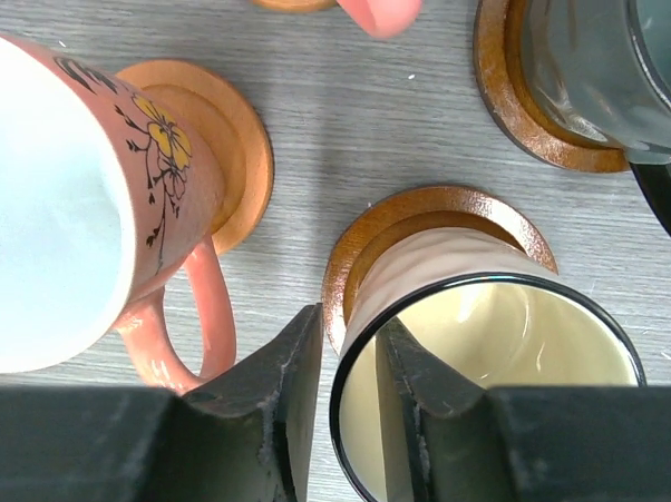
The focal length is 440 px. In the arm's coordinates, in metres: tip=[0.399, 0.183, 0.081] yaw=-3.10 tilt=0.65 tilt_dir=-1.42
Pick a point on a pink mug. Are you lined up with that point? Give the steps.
Pink mug: at (112, 186)
Where the gripper would land if lowered vertically: (346, 319)
Gap right in the image: about -0.047 m
Gap up in the image: about 0.047 m
Image right, in the arm's axes = (cos(yaw), sin(yaw)) = (cos(-3.10), sin(-3.10)) = (-0.999, -0.042)
Image up, in the arm's axes = (-sin(yaw), cos(yaw)) = (0.042, -0.999)
Move = gap right * image right + gap up * image up = -0.047 * (-0.999, -0.042) + 0.047 * (0.042, -0.999) = (0.049, -0.045) m
Goal = tip + move = (0.399, 0.183) + (0.049, -0.045) = (0.448, 0.138) m
Distance to move = sqrt(0.049^2 + (-0.045)^2) = 0.067 m
Lined up (within 0.02 m)? 0.067 >= 0.02, so no
